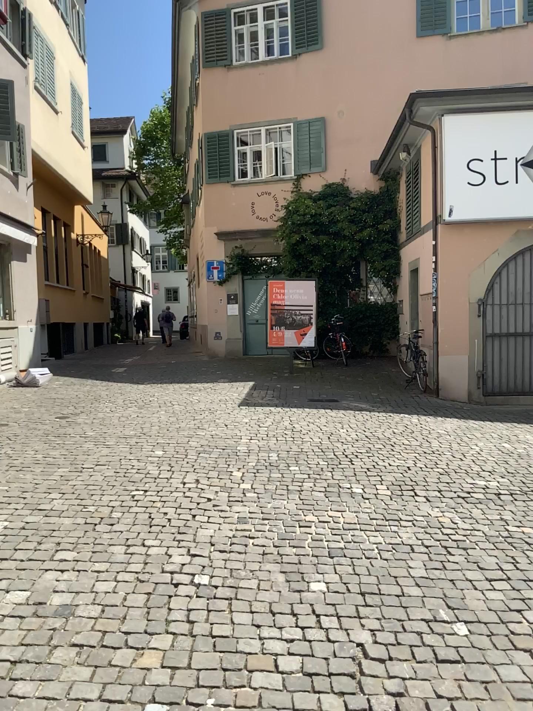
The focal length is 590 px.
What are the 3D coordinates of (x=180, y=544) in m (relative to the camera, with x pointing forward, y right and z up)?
(3.52, -0.52, -1.14)

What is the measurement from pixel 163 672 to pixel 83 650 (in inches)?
15.0

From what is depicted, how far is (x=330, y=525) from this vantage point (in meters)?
3.97

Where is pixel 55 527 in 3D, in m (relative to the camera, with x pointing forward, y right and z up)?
(3.73, -1.34, -1.10)

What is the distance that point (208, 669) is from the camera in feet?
7.69

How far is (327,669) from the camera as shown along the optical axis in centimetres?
238

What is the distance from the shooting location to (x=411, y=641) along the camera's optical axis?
8.54 ft

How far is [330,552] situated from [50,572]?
1.57m

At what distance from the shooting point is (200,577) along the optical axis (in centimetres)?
311

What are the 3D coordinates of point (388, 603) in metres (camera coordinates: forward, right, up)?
(2.93, 0.60, -1.23)

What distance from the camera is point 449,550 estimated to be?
141 inches

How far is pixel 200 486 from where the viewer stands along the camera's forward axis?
464 centimetres

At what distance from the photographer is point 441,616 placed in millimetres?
2812

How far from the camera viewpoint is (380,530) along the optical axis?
3891mm
